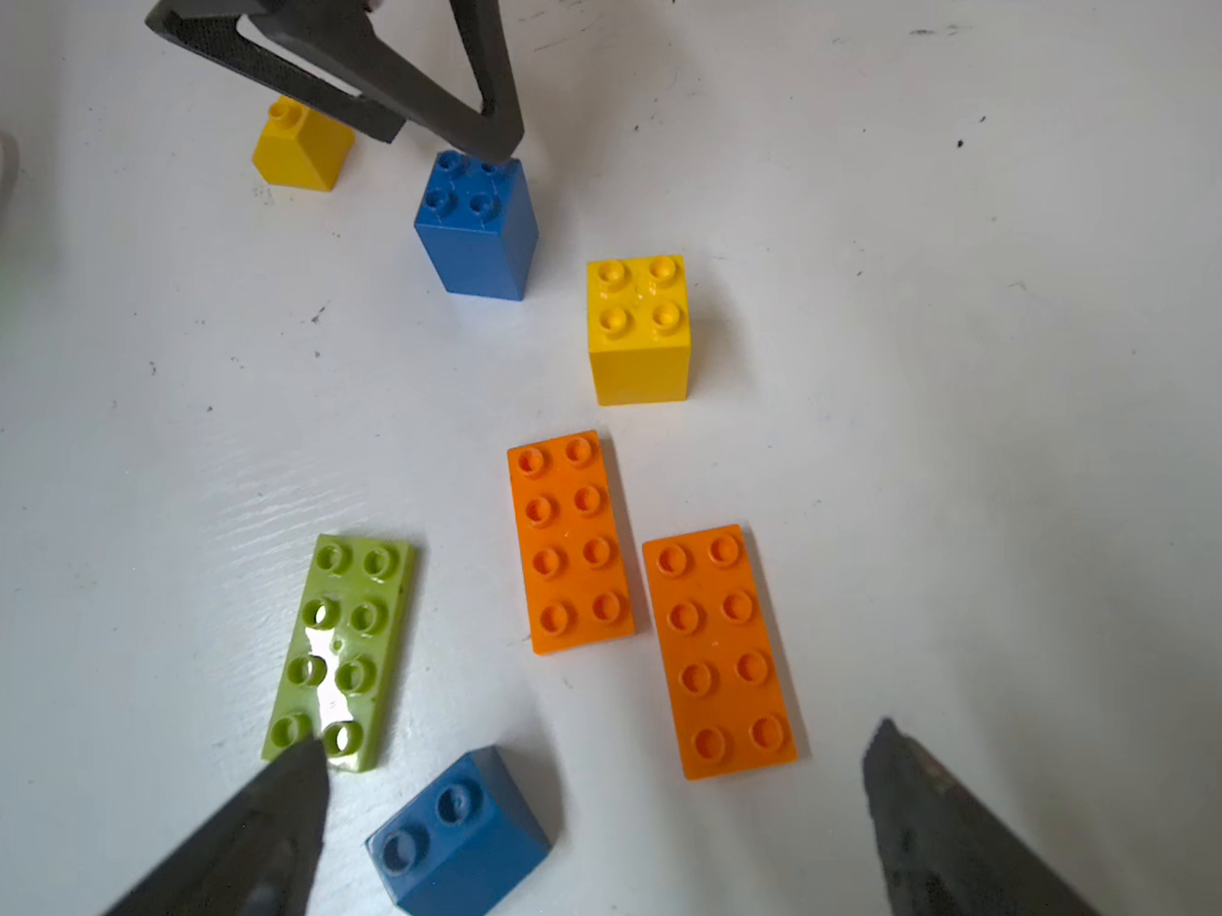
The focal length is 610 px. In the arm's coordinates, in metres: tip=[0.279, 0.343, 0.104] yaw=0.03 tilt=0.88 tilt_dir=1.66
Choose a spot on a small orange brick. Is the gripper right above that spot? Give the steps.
Small orange brick: at (570, 553)
Spot straight below the gripper: (605, 756)
Error right in the image ≈ -0.010 m
Error up in the image ≈ 0.055 m
Image right, in the arm's axes = (cos(yaw), sin(yaw)) = (cos(0.03), sin(0.03)) = (1.000, 0.030)
Image up, in the arm's axes = (-sin(yaw), cos(yaw)) = (-0.030, 1.000)
Move = error right × image right + error up × image up = -0.010 × (1.000, 0.030) + 0.055 × (-0.030, 1.000) = (-0.012, 0.055) m
New position = tip + move = (0.279, 0.343) + (-0.012, 0.055) = (0.267, 0.398) m
Distance to move = √((-0.012)² + 0.055²) = 0.056 m
Lined up (within 0.02 m)? 0.056 ≥ 0.02, so no
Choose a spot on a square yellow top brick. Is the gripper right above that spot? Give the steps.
Square yellow top brick: at (638, 295)
Spot straight below the gripper: (605, 756)
Error right in the image ≈ 0.012 m
Error up in the image ≈ 0.128 m
Image right, in the arm's axes = (cos(yaw), sin(yaw)) = (cos(0.03), sin(0.03)) = (1.000, 0.030)
Image up, in the arm's axes = (-sin(yaw), cos(yaw)) = (-0.030, 1.000)
Move = error right × image right + error up × image up = 0.012 × (1.000, 0.030) + 0.128 × (-0.030, 1.000) = (0.008, 0.128) m
New position = tip + move = (0.279, 0.343) + (0.008, 0.128) = (0.287, 0.471) m
Distance to move = √(0.008² + 0.128²) = 0.128 m
Lined up (within 0.02 m)? 0.128 ≥ 0.02, so no
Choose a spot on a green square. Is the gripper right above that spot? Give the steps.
Green square: at (333, 690)
Spot straight below the gripper: (605, 756)
Error right in the image ≈ -0.085 m
Error up in the image ≈ 0.017 m
Image right, in the arm's axes = (cos(yaw), sin(yaw)) = (cos(0.03), sin(0.03)) = (1.000, 0.030)
Image up, in the arm's axes = (-sin(yaw), cos(yaw)) = (-0.030, 1.000)
Move = error right × image right + error up × image up = -0.085 × (1.000, 0.030) + 0.017 × (-0.030, 1.000) = (-0.086, 0.014) m
New position = tip + move = (0.279, 0.343) + (-0.086, 0.014) = (0.193, 0.357) m
Distance to move = √((-0.086)² + 0.014²) = 0.087 m
Lined up (within 0.02 m)? 0.087 ≥ 0.02, so no
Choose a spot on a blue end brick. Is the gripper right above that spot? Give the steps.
Blue end brick: at (455, 849)
Spot straight below the gripper: (605, 756)
Error right in the image ≈ -0.036 m
Error up in the image ≈ -0.018 m
Image right, in the arm's axes = (cos(yaw), sin(yaw)) = (cos(0.03), sin(0.03)) = (1.000, 0.030)
Image up, in the arm's axes = (-sin(yaw), cos(yaw)) = (-0.030, 1.000)
Move = error right × image right + error up × image up = -0.036 × (1.000, 0.030) + (-0.018) × (-0.030, 1.000) = (-0.035, -0.019) m
New position = tip + move = (0.279, 0.343) + (-0.035, -0.019) = (0.244, 0.324) m
Distance to move = √((-0.035)² + (-0.019)²) = 0.040 m
Lined up (within 0.02 m)? 0.040 ≥ 0.02, so no
